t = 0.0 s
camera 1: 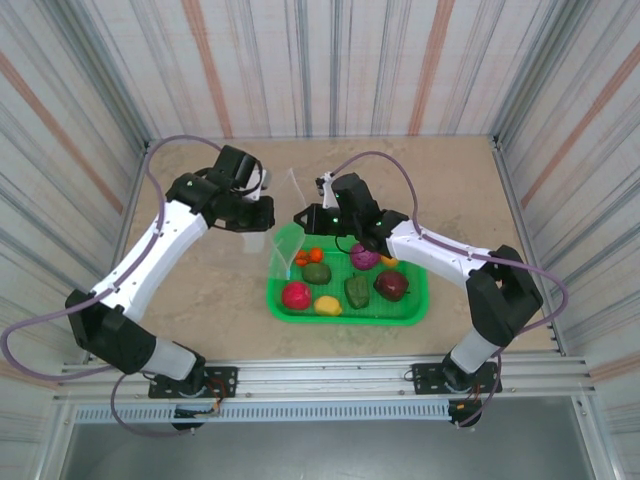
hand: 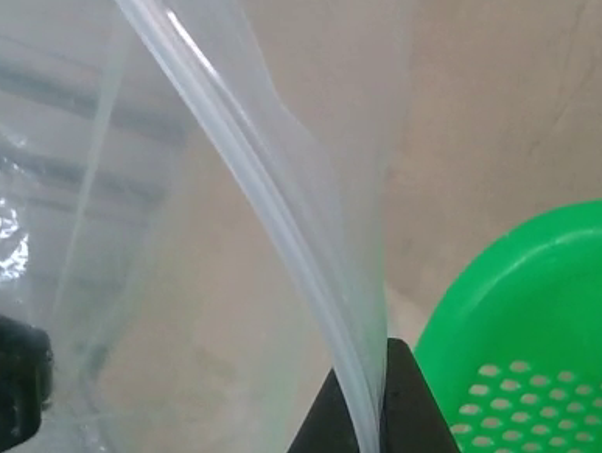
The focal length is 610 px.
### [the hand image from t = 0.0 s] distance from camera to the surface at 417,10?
37.8cm.

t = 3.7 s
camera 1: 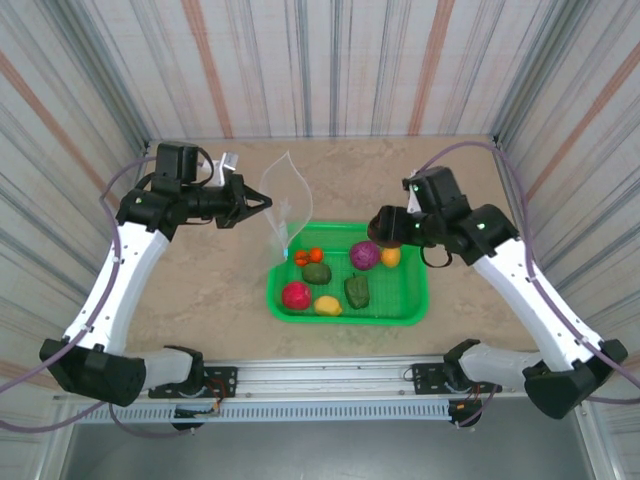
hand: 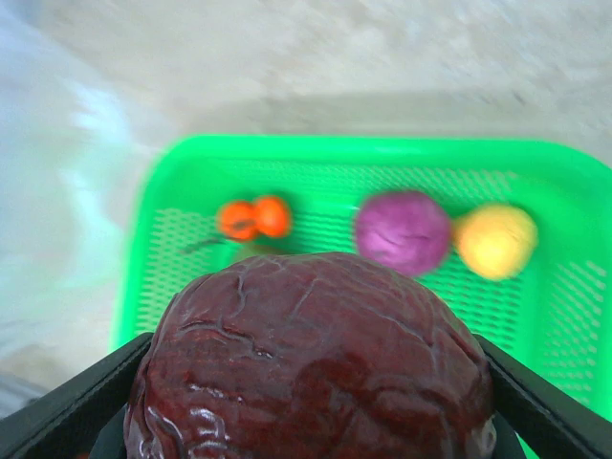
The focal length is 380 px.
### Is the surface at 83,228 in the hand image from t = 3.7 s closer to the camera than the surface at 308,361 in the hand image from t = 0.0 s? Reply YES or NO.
NO.

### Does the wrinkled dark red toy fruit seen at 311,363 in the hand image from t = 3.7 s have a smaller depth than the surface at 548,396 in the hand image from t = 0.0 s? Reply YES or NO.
YES.

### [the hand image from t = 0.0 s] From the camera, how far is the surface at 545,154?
28.5cm.

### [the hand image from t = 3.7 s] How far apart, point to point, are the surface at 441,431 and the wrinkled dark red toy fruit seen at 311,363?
2.6cm.

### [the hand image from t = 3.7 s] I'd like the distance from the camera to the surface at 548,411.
6.5cm.

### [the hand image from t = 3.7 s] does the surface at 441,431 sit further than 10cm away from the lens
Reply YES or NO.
NO.

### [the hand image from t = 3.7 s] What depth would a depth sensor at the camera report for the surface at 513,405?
7.3cm.

